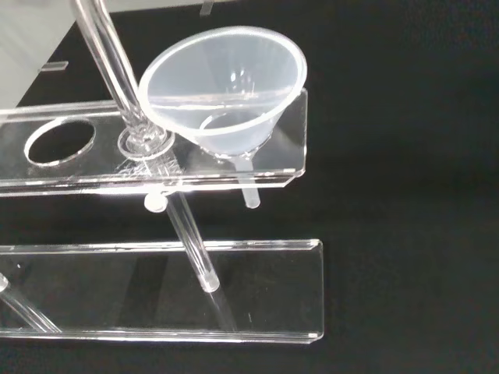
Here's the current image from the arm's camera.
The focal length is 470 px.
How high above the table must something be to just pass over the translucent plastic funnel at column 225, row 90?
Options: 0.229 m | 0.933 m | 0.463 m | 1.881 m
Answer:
0.229 m
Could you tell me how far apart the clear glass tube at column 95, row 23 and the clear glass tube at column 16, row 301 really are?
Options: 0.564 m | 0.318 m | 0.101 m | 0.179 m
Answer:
0.318 m
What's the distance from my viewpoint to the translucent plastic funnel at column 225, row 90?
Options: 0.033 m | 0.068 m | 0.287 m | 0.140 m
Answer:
0.287 m
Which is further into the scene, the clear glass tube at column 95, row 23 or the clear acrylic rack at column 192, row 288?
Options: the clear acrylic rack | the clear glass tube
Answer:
the clear acrylic rack
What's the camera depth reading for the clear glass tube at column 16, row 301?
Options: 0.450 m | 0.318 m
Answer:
0.450 m
